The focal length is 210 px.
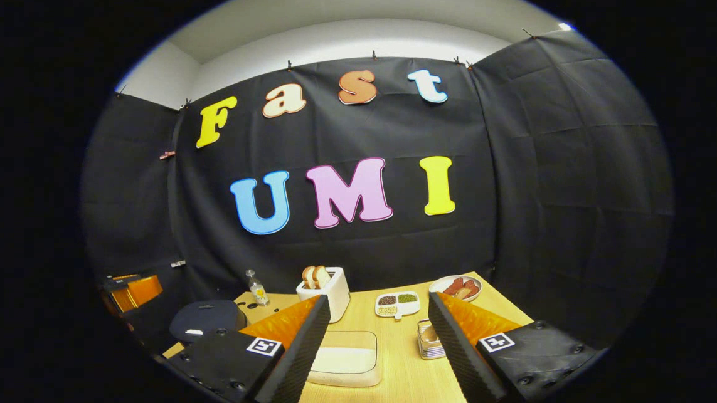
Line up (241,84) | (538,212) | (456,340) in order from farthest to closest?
(241,84)
(538,212)
(456,340)

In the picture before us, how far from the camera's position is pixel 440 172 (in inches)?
36.56

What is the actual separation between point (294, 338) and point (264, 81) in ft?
4.094

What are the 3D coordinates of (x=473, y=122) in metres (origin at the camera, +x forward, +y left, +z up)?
(0.978, -0.678, 0.553)

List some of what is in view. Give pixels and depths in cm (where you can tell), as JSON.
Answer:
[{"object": "rice cooker", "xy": [206, 318]}, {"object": "chopstick holder", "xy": [431, 340], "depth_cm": 33.6}, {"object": "white rice tray", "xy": [344, 358]}]

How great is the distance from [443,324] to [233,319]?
48.4 cm

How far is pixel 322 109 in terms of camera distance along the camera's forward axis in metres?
0.855

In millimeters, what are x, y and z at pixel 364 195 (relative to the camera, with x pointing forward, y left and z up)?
(883, -25, 31)

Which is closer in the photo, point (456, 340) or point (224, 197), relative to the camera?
point (456, 340)

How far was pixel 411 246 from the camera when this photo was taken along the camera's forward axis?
0.900m

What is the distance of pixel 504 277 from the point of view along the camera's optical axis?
84.0 cm

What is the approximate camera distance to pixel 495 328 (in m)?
0.065

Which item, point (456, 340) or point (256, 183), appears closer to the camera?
point (456, 340)

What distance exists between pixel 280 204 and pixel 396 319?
689 mm

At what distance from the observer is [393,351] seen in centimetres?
38.0

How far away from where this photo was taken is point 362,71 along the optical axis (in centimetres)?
90.0

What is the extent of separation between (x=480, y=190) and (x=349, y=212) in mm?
706

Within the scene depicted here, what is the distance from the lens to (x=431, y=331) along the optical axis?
358 mm
